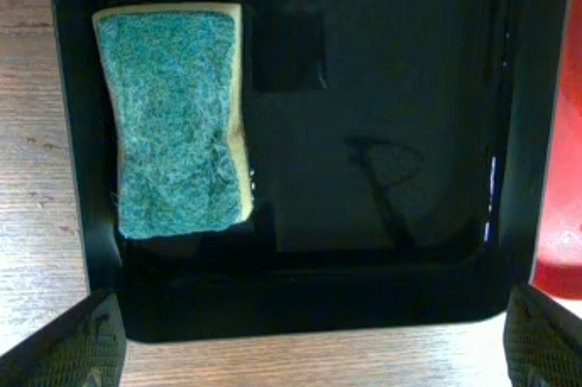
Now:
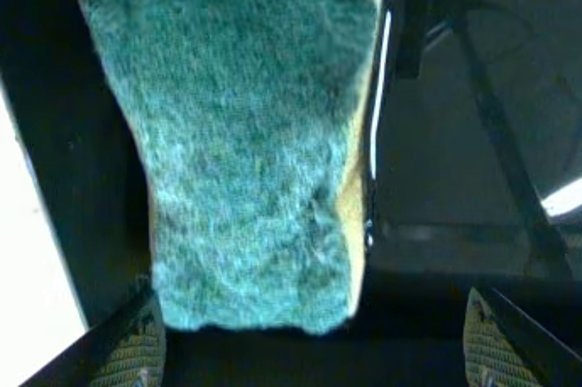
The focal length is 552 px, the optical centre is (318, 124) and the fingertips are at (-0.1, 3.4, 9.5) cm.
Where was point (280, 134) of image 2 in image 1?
[193, 91]
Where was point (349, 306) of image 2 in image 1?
[240, 210]
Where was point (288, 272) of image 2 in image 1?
[202, 185]
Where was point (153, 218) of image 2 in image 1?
[121, 159]
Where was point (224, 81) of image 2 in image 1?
[164, 58]
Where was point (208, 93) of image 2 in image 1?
[157, 65]
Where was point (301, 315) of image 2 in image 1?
[212, 218]
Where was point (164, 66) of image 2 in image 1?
[135, 52]
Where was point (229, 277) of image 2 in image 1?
[166, 189]
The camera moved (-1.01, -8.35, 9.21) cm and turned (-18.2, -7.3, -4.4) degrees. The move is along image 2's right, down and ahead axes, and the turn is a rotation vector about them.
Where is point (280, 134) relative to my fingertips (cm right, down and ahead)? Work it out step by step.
In image 1: (193, 91)
Lens distortion: small
With the camera's turn undone = (193, 91) rotated by (18.2, 7.3, 4.4) degrees = (269, -100)
Shift in y = -100 - 134 = -234 px
Pixels from centre = -100 - 124 = -224 px
Depth = (focal length * move down - pixels from centre * move ahead) / shift = (552 * (-8.35) - (-224) * 9.21) / (-234) = (-4609.2 - (-2063.04)) / (-234) = -2546.16 / (-234) = 10.9 cm
Right of the camera = (x - centre x) * depth / focal length = (280 - 318) * 10.9 / 552 = -0.8 cm
Down from the camera = (y - centre y) * depth / focal length = (134 - 124) * 10.9 / 552 = 0.2 cm
Offset = (right, down, depth) - fingertips = (-0.8, 0.2, 10.9) - (-0.1, 3.4, 9.5) = (-0.7, -3.2, 1.4) cm
Between the fingers? no
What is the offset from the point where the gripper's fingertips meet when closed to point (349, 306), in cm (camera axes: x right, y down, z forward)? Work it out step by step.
In image 1: (240, 210)
Lens distortion: small
With the camera's turn undone = (240, 210) rotated by (18.2, 7.3, 4.4) degrees = (312, 30)
Shift in y = 30 - 306 = -276 px
Pixels from centre = 30 - 124 = -94 px
Depth = (focal length * move down - pixels from centre * move ahead) / shift = (552 * (-8.35) - (-94) * 9.21) / (-276) = (-4609.2 - (-865.74)) / (-276) = -3743.46 / (-276) = 13.6 cm
Right of the camera = (x - centre x) * depth / focal length = (349 - 318) * 13.6 / 552 = 0.8 cm
Down from the camera = (y - centre y) * depth / focal length = (306 - 124) * 13.6 / 552 = 4.5 cm
Offset = (right, down, depth) - fingertips = (0.8, 4.5, 13.6) - (-0.1, 3.4, 9.5) = (0.9, 1.1, 4.1) cm
Between the fingers? no
